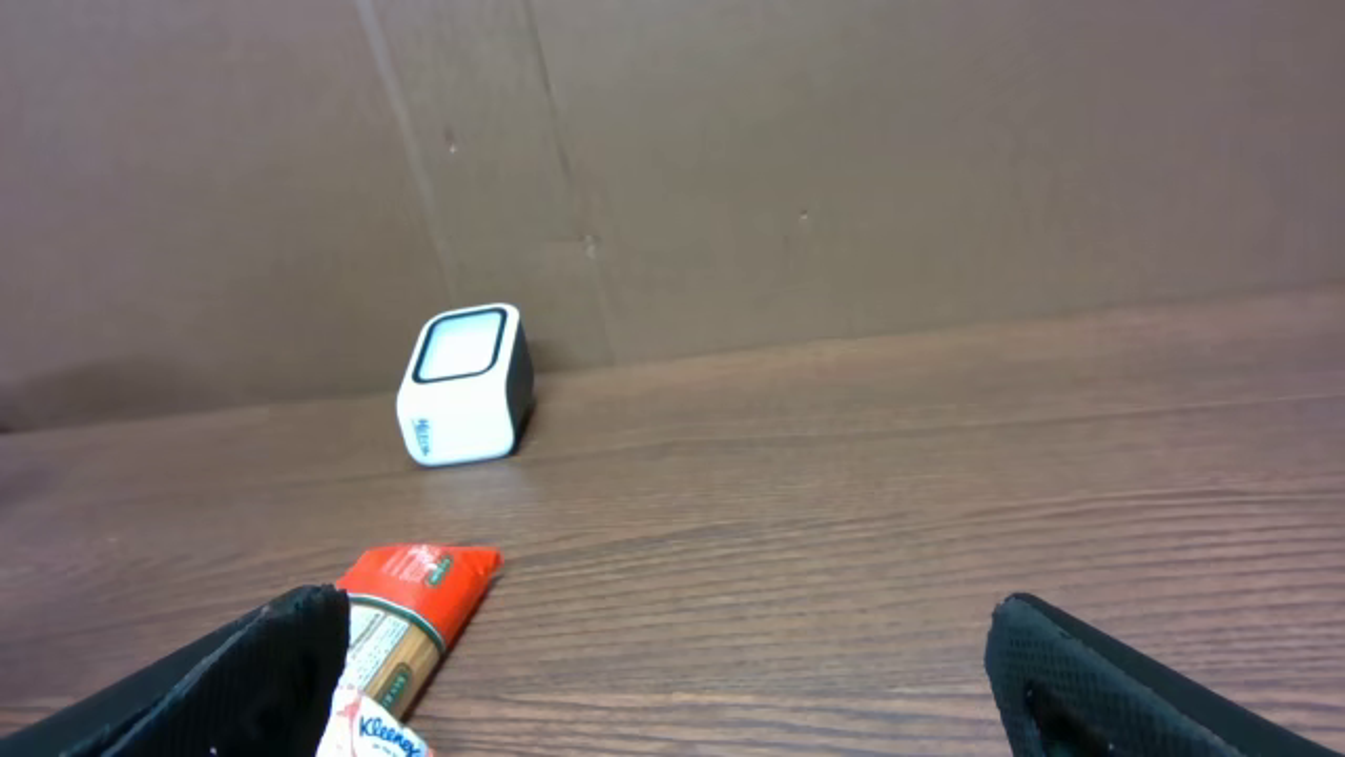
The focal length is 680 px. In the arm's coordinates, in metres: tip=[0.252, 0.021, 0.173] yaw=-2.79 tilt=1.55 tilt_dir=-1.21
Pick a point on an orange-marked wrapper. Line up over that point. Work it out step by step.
Orange-marked wrapper: pixel (412, 585)
Where the gripper would land: below the image
Error right in the image: about -0.165 m
Error up in the image: about 0.201 m
Image right, in the arm's axes = (cos(yaw), sin(yaw)) = (cos(-2.79), sin(-2.79)) = (-0.939, -0.344)
Image up, in the arm's axes = (-sin(yaw), cos(yaw)) = (0.344, -0.939)
Move = error right * image right + error up * image up = -0.165 * (-0.939, -0.344) + 0.201 * (0.344, -0.939) = (0.224, -0.132) m
Goal = tip + move = (0.252, 0.021) + (0.224, -0.132) = (0.476, -0.111) m
Length of the move = sqrt(0.224^2 + (-0.132)^2) = 0.260 m
Already lined up (within 0.02 m)? 0.260 >= 0.02, so no
